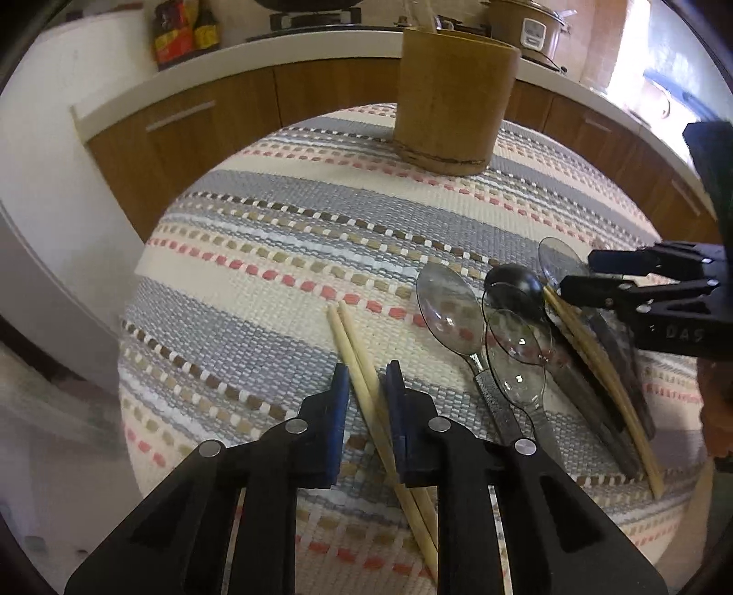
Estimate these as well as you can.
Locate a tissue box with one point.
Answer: Tissue box not found
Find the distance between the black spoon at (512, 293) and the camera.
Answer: 15.4 cm
